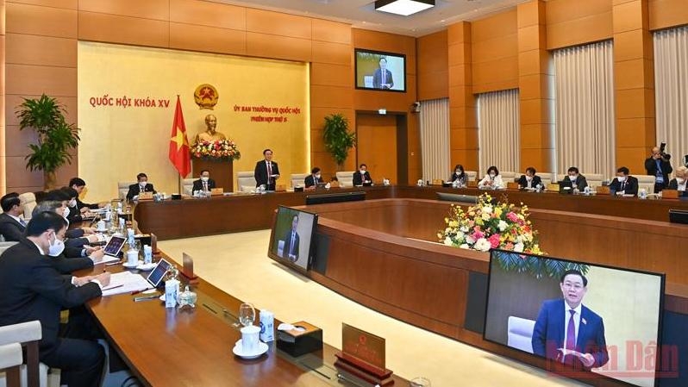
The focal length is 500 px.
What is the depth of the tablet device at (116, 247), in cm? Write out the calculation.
Edge pixels: (119, 236), (110, 256)
Actual size ~ 15.8 cm
Apparent size = sqrt((119 - 110)**2 + (256 - 236)**2) = 22 px
Distance = focal length * actual size / apparent size = 500 * 15.8 / 22 = 359.1 cm
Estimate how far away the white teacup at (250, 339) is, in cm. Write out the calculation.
Edge pixels: (250, 325), (250, 353)
Actual size ~ 10.4 cm
Apparent size = 353 - 325 = 28 px
Distance = focal length * actual size / apparent size = 500 * 10.4 / 28 = 185.7 cm
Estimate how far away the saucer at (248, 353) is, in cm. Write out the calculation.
Edge pixels: (232, 348), (268, 351)
Actual size ~ 13.4 cm
Apparent size = sqrt((268 - 232)**2 + (351 - 348)**2) = 36 px
Distance = focal length * actual size / apparent size = 500 * 13.4 / 36 = 186.1 cm
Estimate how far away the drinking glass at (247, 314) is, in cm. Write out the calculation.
Edge pixels: (246, 302), (246, 326)
Actual size ~ 9.9 cm
Apparent size = 326 - 302 = 24 px
Distance = focal length * actual size / apparent size = 500 * 9.9 / 24 = 206.2 cm
